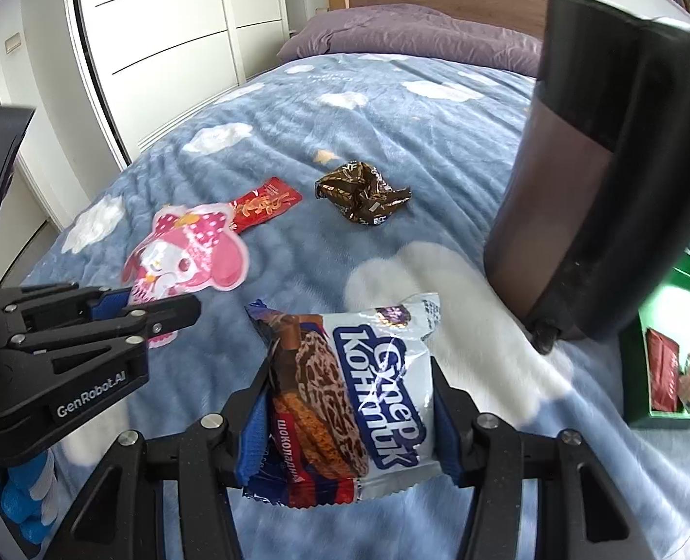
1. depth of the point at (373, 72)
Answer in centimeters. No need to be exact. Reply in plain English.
Maybe 67 centimeters.
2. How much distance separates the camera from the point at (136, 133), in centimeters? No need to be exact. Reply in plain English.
The camera is 78 centimeters from the point at (136, 133).
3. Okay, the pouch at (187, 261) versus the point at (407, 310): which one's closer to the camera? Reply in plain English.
The point at (407, 310) is closest.
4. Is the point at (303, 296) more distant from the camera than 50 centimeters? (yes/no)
No
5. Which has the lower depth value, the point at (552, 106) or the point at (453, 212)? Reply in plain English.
The point at (552, 106) is in front.
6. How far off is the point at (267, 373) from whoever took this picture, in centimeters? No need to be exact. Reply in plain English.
Depth: 10 centimeters.
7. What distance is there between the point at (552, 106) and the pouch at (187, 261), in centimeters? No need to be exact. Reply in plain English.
I get 23 centimeters.
